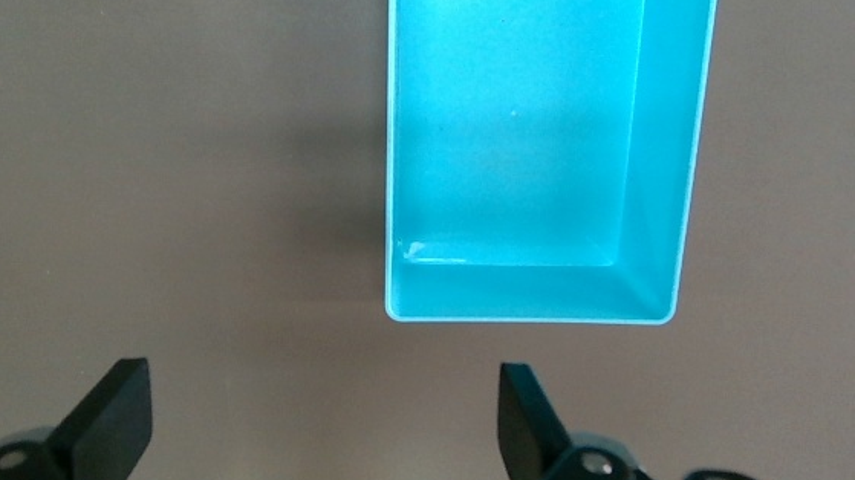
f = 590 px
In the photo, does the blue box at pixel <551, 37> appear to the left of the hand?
No.
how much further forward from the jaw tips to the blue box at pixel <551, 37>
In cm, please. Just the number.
38.4
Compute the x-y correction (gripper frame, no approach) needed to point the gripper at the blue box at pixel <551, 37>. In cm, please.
17.8 to the right, 12.9 up
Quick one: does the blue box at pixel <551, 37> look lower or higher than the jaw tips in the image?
Higher.
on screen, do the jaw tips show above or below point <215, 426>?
Above.
